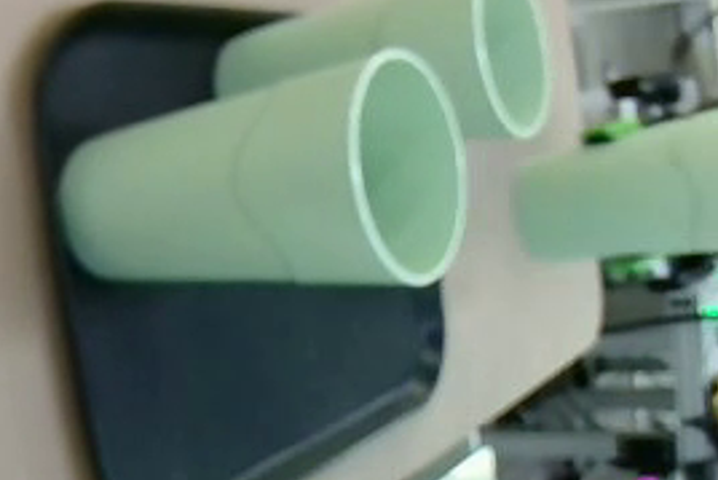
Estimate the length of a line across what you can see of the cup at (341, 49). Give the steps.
Real size: about 16.7 cm
Opposite edges: (223, 49), (545, 49)
Apparent size = 545 - 223 = 322 px
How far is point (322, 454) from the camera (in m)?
0.56
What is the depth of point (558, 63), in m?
0.95
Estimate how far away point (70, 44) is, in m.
0.41
